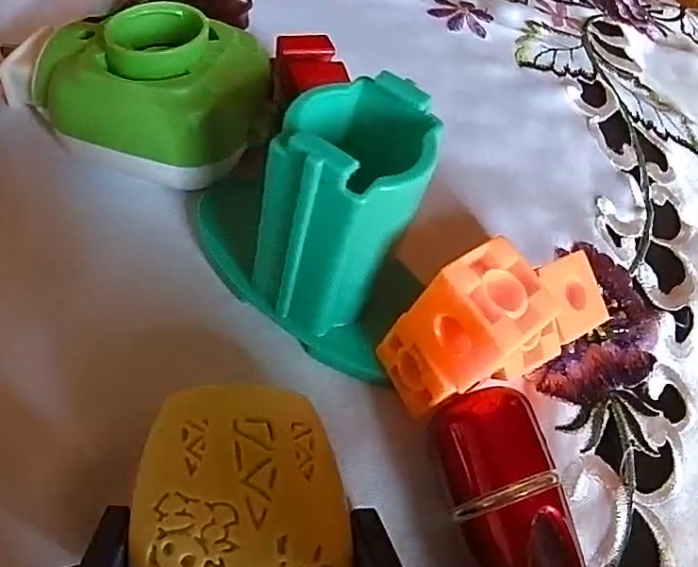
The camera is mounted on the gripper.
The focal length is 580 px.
<question>From this vantage point, how far off is the point at <186, 82>?</question>
<answer>5.3 inches.</answer>
<question>What's the distance from my viewpoint to the point at <523, 210>?</question>
<answer>7.1 inches.</answer>
<question>What distance separates the point at <494, 348> from the camera?</question>
<answer>4.1 inches.</answer>
<question>Give the depth of the point at <639, 470> relative to the camera.</question>
<answer>5.6 inches.</answer>
<question>Give me the depth of the point at <133, 528>.</question>
<answer>3.7 inches.</answer>
<question>depth of the point at <446, 34></question>
<answer>8.9 inches.</answer>
